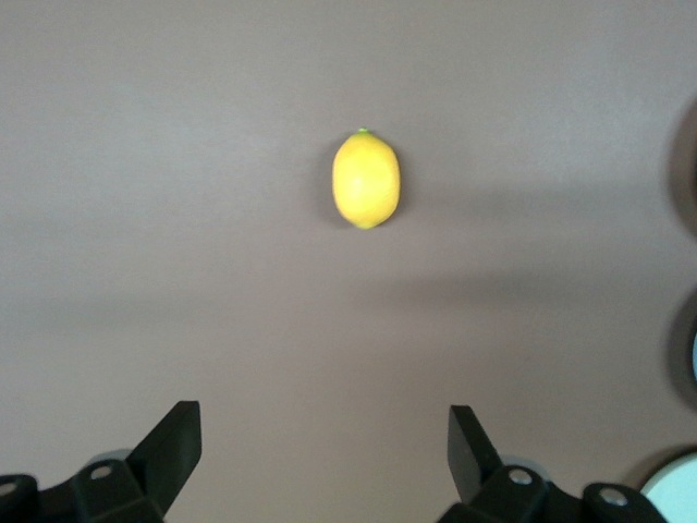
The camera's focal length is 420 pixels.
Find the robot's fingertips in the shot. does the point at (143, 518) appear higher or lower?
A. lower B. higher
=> A
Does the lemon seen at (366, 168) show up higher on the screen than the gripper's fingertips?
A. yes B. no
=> A
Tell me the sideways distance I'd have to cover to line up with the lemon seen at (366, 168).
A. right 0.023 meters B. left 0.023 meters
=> A
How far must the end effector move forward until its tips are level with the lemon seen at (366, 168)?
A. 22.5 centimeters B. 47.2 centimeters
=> A
